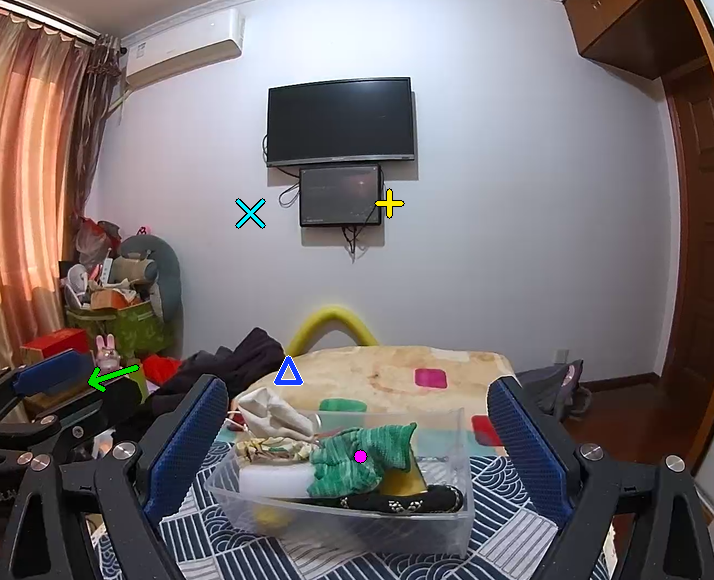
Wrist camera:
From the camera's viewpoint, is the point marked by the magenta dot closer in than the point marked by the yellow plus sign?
yes
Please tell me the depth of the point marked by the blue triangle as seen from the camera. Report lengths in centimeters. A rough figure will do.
Its depth is about 89 centimetres.
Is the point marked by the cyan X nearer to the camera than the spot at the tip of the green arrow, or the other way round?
The spot at the tip of the green arrow is closer to the camera.
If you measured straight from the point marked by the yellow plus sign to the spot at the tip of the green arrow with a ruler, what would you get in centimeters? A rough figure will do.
Best guess: 154 centimetres.
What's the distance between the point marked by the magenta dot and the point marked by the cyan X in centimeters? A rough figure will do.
I'd say 160 centimetres.
